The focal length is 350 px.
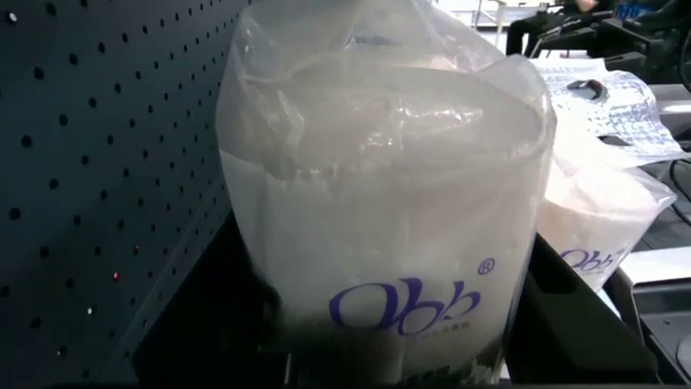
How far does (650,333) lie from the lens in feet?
1.320

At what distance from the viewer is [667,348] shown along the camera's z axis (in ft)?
1.256

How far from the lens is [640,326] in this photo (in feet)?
1.364

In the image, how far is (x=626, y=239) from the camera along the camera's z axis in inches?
6.82

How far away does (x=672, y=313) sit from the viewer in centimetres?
41.5

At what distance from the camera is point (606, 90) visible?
0.226m

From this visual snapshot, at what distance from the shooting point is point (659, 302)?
41.5cm

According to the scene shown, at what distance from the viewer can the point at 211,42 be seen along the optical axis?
0.388 m

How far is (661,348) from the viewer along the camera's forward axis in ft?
1.258
